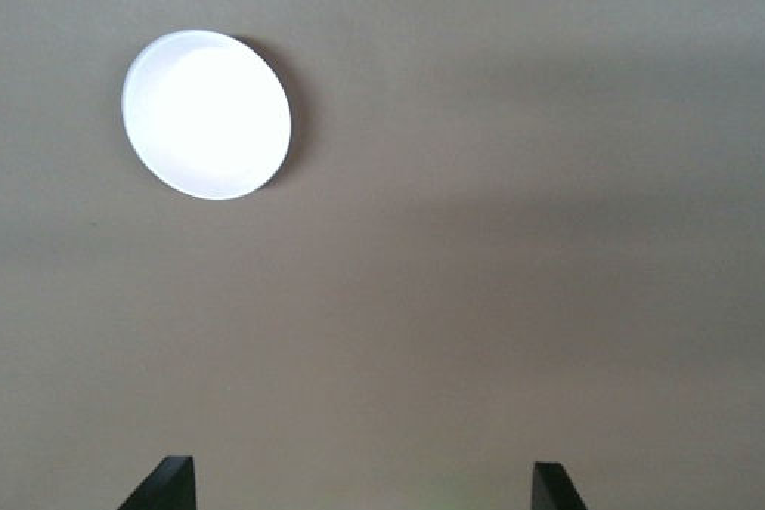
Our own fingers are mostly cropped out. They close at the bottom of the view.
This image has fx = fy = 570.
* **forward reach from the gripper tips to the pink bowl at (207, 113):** 293mm
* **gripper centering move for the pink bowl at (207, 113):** Left: 140mm, up: 165mm
